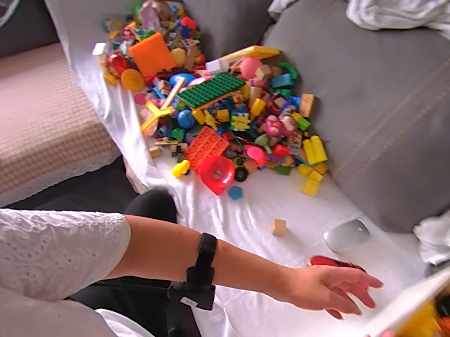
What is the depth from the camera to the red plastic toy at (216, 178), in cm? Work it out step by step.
Edge pixels: (228, 158), (205, 186)
Real size across the view ~ 9.7 cm
Size in pixels = sqrt((228 - 205)**2 + (186 - 158)**2) = 36 px
Focal length ~ 250 px
Distance = focal length * real size / size in pixels = 250 * 9.7 / 36 = 67.4 cm
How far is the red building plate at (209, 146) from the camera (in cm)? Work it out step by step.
Edge pixels: (217, 134), (190, 169)
Real size across the view ~ 12.8 cm
Size in pixels = sqrt((217 - 190)**2 + (169 - 134)**2) = 44 px
Distance = focal length * real size / size in pixels = 250 * 12.8 / 44 = 72.7 cm
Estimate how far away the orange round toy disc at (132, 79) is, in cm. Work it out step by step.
Edge pixels: (120, 80), (144, 80)
Real size across the view ~ 8.8 cm
Size in pixels = 144 - 120 = 24 px
Distance = focal length * real size / size in pixels = 250 * 8.8 / 24 = 91.7 cm
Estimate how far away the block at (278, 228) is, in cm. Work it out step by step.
Edge pixels: (279, 219), (279, 236)
Real size across the view ~ 4.2 cm
Size in pixels = 236 - 219 = 17 px
Distance = focal length * real size / size in pixels = 250 * 4.2 / 17 = 61.8 cm
